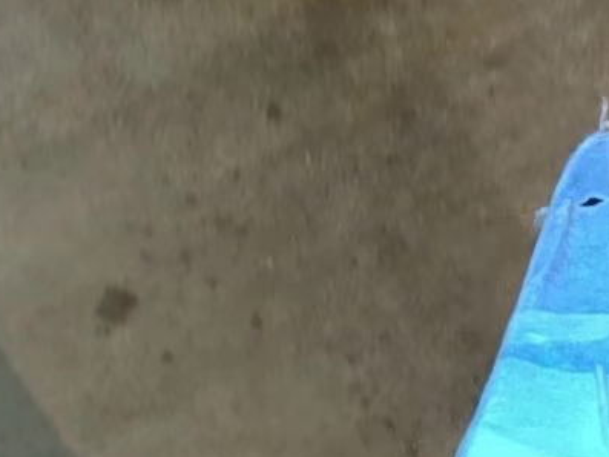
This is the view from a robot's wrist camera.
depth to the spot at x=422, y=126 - 487 millimeters
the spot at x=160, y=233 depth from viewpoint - 537 millimeters
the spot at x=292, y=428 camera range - 547 millimeters
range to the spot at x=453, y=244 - 498 millimeters
